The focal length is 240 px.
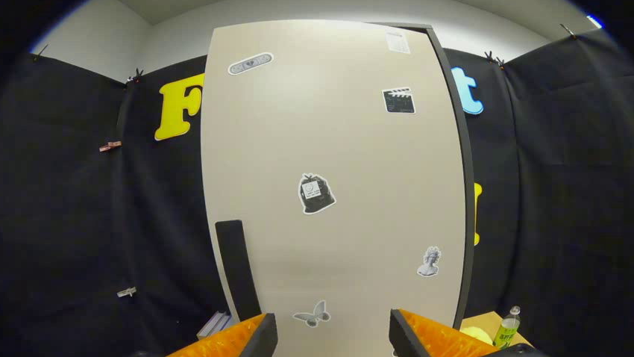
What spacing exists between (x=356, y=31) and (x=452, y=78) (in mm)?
176

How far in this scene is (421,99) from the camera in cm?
32.1

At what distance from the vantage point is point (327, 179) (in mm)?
326

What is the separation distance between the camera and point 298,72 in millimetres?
337

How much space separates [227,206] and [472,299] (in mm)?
1267

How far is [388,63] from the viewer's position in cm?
32.9

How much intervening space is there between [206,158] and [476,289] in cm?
130.6

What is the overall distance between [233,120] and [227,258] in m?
0.23

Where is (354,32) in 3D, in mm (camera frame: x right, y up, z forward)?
(56, 283, 336)

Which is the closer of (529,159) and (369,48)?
(369,48)

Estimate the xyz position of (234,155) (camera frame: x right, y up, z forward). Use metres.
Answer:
(-0.117, 0.040, 0.335)

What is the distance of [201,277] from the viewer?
32.37 inches

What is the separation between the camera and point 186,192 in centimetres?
86.4

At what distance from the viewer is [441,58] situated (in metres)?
0.32

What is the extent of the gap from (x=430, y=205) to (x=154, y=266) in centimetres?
105.1

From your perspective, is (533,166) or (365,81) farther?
(533,166)

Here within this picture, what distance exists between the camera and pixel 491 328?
54.6 cm

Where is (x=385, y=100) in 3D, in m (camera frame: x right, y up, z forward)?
(0.094, 0.131, 0.326)

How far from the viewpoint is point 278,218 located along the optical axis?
1.074ft

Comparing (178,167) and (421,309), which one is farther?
(178,167)

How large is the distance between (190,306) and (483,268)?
1.39 m
